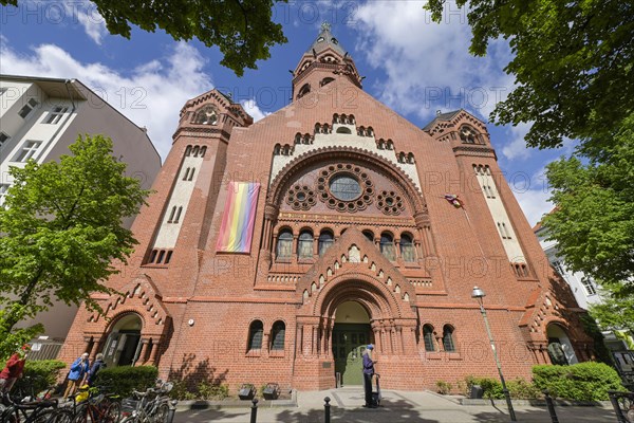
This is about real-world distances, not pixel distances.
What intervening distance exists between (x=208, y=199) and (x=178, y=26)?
1252 centimetres

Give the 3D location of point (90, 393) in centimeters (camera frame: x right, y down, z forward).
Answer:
(-636, 512, 742)

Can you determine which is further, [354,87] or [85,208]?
[354,87]

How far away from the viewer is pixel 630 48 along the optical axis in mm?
5473

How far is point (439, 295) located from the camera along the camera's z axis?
1481cm

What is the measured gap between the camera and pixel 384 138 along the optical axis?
20734 mm

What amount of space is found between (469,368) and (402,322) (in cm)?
412

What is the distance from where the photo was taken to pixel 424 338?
13.7 meters

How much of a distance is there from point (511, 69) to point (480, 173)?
1607cm

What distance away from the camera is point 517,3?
545cm

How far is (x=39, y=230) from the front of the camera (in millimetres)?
8695

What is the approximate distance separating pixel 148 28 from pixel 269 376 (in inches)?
509

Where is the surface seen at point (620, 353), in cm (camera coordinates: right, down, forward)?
(2645, 1237, 2300)

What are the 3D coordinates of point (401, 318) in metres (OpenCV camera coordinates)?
(4.18, 5.34, 13.16)

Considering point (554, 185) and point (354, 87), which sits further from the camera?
point (354, 87)

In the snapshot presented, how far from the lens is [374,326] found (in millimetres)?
13742

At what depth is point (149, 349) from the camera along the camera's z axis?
1206cm

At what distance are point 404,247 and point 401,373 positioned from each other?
753 centimetres

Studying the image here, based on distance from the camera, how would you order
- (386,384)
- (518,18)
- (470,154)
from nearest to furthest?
(518,18) < (386,384) < (470,154)

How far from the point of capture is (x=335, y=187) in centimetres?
1902

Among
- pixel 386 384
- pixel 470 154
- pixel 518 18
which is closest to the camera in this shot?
pixel 518 18

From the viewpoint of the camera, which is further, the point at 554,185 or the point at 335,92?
the point at 335,92

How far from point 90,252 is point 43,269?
1.53m
